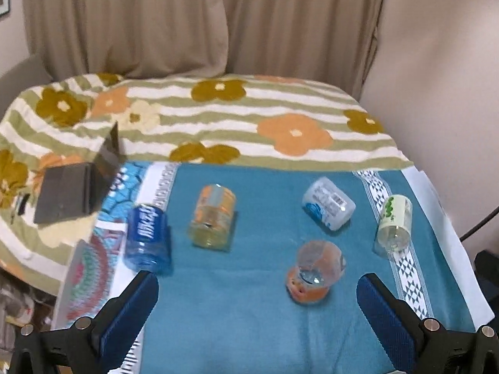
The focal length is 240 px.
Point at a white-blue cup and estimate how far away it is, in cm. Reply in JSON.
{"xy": [328, 203], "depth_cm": 36.9}
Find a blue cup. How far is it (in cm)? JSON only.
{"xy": [145, 236], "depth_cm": 28.9}
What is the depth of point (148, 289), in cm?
9.6
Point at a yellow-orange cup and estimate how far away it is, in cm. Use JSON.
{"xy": [213, 216], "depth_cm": 32.5}
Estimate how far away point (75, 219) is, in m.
0.55
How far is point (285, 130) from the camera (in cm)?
89.8
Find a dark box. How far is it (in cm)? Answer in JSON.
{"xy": [69, 197], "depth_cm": 59.2}
